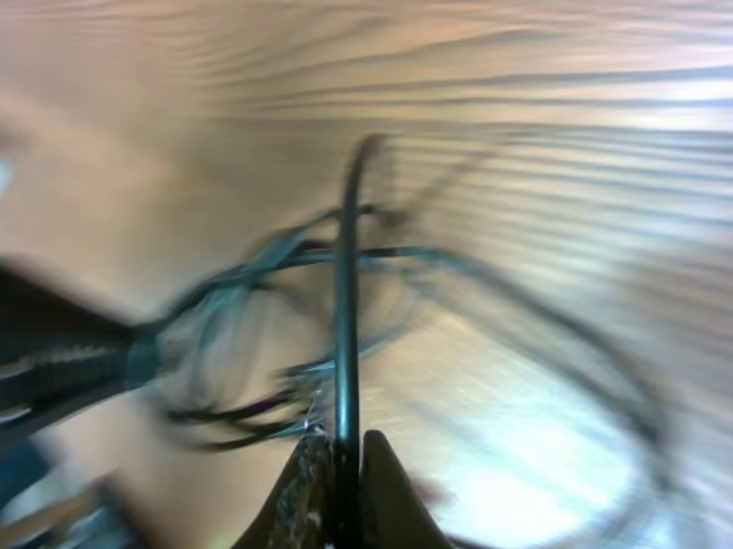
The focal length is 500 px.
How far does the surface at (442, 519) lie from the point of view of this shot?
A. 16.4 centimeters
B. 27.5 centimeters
B.
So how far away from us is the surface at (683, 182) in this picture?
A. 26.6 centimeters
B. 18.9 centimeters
B.
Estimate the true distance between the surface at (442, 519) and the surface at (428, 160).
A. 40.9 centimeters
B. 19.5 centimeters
B.
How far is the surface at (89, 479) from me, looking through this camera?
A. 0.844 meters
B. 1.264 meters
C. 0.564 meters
C.
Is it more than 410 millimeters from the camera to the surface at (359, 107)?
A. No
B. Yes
A.
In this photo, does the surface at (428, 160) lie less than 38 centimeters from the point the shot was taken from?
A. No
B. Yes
B.
